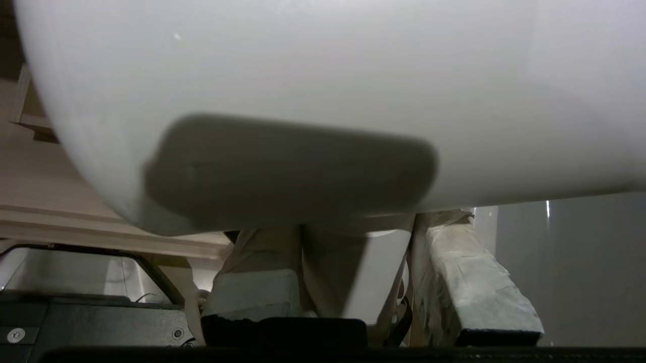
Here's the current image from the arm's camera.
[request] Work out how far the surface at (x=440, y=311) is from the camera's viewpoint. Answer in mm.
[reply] 83
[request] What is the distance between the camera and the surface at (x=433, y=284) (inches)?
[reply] 3.5
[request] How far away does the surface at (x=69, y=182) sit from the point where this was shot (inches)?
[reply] 26.8
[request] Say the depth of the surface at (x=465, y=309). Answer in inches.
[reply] 2.9
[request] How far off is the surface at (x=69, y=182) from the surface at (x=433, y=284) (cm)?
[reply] 82.2
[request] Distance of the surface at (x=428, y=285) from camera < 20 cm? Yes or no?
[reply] yes
